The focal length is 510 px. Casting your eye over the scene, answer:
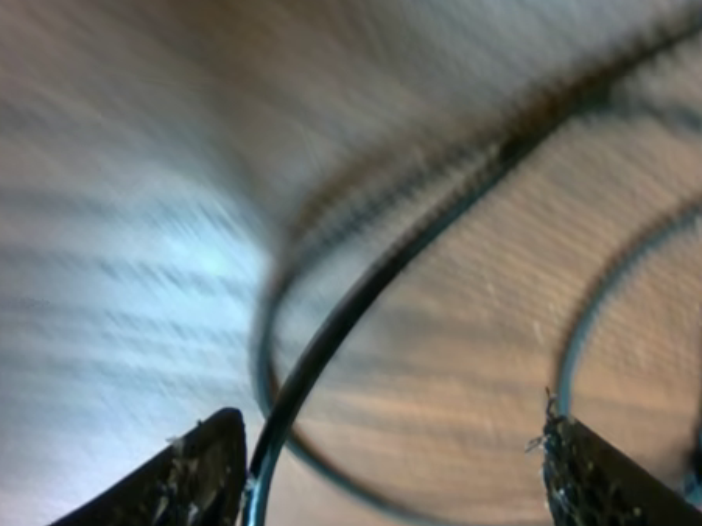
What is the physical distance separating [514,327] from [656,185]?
51 millimetres

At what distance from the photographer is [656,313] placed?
13.8 centimetres

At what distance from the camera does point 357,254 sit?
0.122 metres

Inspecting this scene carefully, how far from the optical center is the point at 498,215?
0.387ft

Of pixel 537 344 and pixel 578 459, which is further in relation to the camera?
pixel 537 344

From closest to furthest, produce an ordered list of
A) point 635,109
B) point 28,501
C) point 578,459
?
point 578,459
point 635,109
point 28,501

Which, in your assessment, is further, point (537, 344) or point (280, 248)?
point (537, 344)

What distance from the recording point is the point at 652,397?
0.157 metres

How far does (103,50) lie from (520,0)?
78mm

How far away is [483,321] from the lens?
0.135 meters

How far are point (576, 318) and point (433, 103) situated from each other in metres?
0.075

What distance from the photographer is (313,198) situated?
4.46 inches

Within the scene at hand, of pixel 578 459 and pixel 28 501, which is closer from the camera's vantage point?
pixel 578 459

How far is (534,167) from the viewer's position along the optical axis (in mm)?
111

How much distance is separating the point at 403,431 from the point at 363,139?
0.312 ft

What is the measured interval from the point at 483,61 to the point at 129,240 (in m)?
0.085

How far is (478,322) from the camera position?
0.136 m

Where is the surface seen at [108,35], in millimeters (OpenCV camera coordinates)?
(-43, -41, 94)

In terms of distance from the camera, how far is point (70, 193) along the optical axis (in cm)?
11.0

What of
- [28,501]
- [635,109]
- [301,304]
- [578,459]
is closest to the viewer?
[578,459]

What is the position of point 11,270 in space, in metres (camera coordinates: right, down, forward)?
(-0.075, 0.002, 0.120)

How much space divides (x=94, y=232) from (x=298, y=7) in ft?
0.213

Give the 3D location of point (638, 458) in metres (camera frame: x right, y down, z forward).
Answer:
(0.106, 0.072, 0.175)
